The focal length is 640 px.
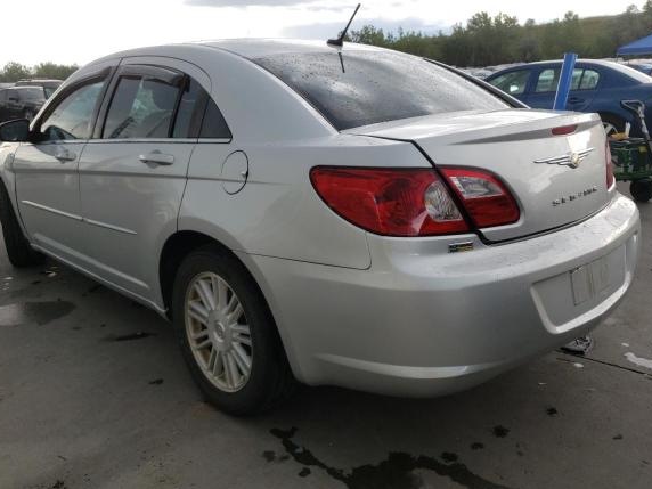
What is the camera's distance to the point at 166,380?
10.3 ft

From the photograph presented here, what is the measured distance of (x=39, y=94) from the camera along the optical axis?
20457 mm

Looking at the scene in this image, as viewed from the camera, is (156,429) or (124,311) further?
(124,311)

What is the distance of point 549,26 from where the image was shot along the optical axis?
76.4 meters

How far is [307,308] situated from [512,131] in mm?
957

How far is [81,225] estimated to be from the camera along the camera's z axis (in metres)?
3.60

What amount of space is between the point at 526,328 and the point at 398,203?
23.5 inches

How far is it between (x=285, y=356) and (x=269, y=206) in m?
0.61

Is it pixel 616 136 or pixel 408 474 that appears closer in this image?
pixel 408 474

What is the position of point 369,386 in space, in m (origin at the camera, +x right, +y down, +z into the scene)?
(0.15, 0.49, 2.22)

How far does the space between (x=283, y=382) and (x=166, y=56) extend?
169 centimetres

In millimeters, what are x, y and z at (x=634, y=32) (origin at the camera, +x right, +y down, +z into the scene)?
(35383, -24335, 73731)

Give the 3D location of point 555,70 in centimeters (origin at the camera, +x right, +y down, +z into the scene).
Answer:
(355, -269, 991)

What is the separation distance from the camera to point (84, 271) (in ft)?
12.3

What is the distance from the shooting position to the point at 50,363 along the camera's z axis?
3361mm

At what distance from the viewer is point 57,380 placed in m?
3.16

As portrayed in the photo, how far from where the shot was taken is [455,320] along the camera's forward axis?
2.01 metres

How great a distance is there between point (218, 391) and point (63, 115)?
2.19 meters

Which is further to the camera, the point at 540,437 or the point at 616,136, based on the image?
the point at 616,136

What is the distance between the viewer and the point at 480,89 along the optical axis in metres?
3.33

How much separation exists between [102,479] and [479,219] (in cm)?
166

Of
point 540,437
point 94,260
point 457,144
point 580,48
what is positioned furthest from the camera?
point 580,48

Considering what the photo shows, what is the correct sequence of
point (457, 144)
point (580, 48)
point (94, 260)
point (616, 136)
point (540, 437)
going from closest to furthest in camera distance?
point (457, 144) < point (540, 437) < point (94, 260) < point (616, 136) < point (580, 48)
